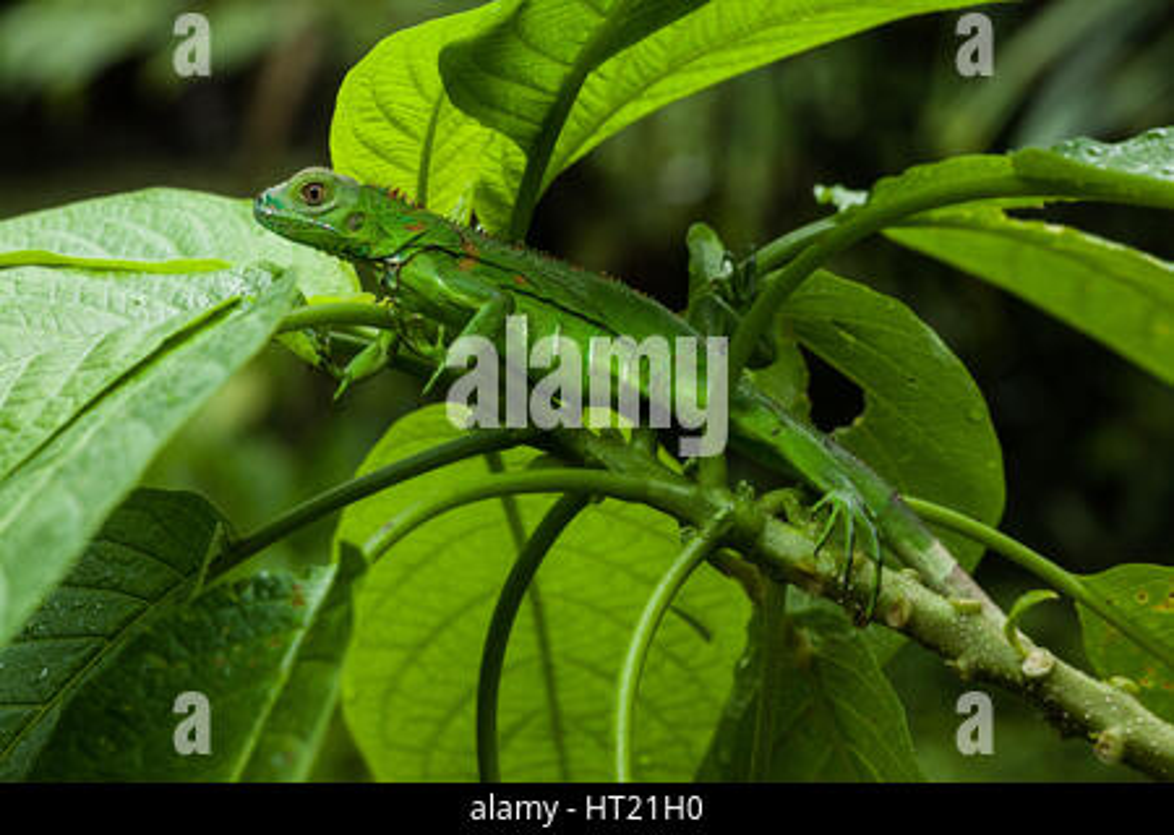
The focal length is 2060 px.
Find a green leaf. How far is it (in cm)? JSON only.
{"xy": [543, 648], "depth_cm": 49.0}
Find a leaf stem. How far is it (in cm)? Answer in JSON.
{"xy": [543, 484], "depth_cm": 38.0}
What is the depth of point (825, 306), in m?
0.461
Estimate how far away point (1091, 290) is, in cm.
44.0
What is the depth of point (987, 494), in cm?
47.7
